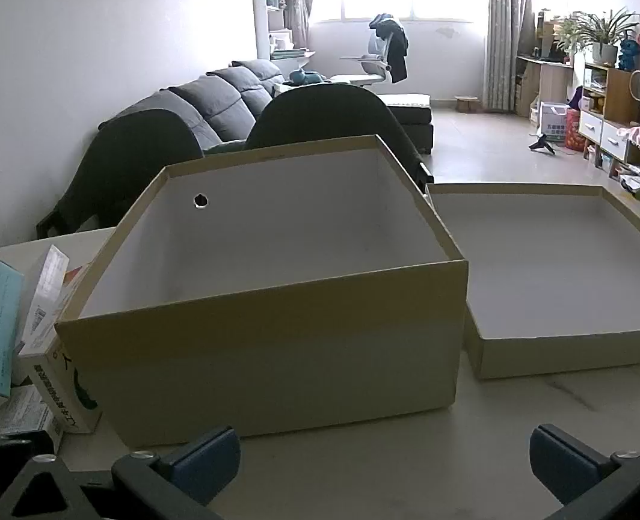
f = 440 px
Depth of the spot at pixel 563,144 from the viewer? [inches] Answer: approximately 132.3 in
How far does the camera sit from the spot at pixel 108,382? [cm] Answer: approximately 24.7 cm
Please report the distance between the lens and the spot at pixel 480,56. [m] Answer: approximately 4.249 m
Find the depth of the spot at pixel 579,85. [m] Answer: approximately 3.264 m
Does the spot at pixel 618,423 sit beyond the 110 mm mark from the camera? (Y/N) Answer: Y
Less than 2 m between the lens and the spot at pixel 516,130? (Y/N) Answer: N
